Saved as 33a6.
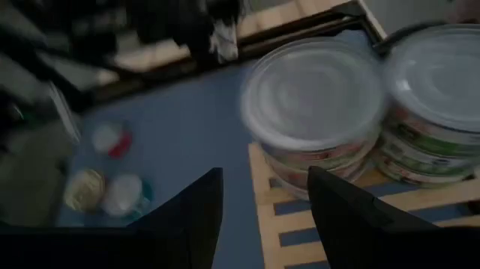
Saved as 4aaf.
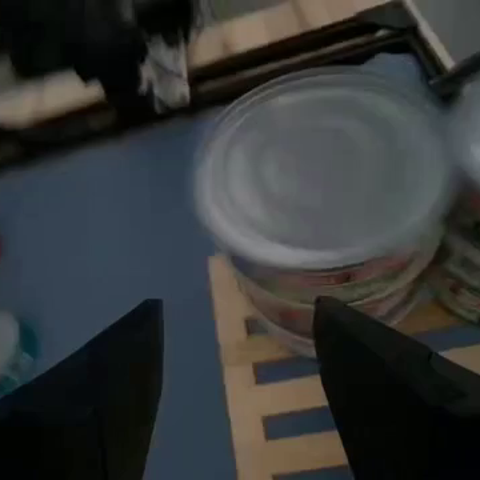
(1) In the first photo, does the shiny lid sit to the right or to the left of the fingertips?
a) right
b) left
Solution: a)
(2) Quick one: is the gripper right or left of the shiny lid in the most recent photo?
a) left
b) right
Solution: a)
